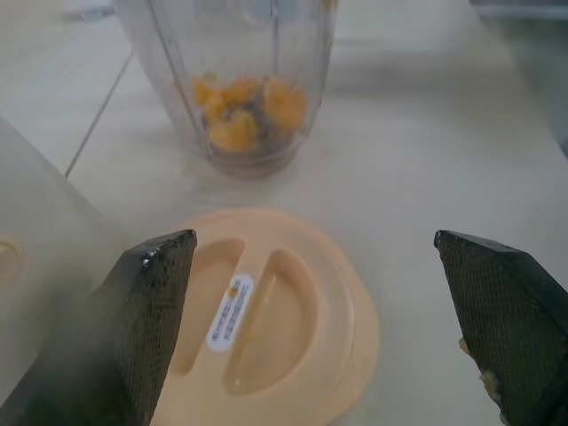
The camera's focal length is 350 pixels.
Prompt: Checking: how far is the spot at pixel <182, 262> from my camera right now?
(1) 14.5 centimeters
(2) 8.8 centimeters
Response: 2

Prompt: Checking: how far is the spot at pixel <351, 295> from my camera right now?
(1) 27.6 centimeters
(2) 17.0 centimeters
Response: 2

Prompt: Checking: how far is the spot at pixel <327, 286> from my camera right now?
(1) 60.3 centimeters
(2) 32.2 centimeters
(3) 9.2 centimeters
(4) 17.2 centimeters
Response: 4

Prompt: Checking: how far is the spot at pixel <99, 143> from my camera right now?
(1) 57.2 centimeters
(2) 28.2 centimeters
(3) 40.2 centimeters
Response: 2

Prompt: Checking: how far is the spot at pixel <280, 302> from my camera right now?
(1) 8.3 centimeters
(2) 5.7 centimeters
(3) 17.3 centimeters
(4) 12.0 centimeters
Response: 3

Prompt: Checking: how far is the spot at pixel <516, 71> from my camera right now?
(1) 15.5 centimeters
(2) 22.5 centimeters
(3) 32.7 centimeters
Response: 3

